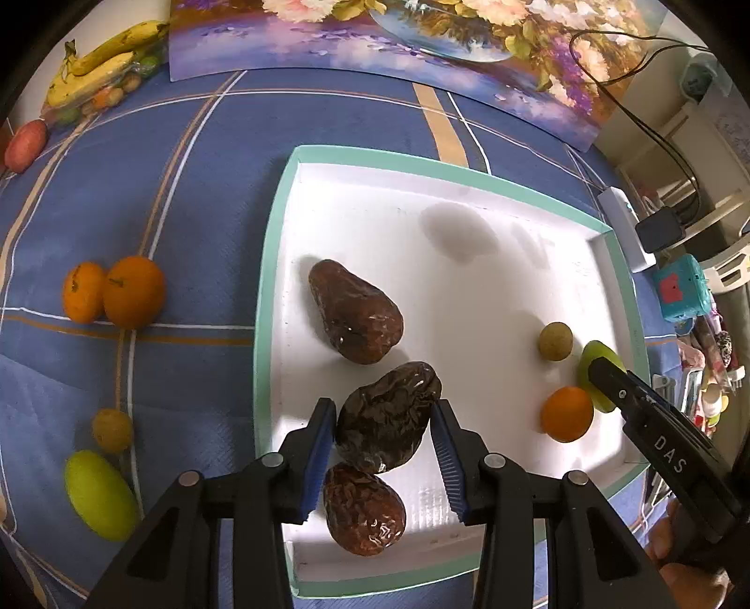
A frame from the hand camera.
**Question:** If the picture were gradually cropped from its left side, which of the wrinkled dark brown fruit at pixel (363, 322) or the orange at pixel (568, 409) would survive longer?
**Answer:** the orange

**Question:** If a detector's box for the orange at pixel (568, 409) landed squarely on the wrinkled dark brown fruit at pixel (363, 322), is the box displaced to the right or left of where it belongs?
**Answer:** left

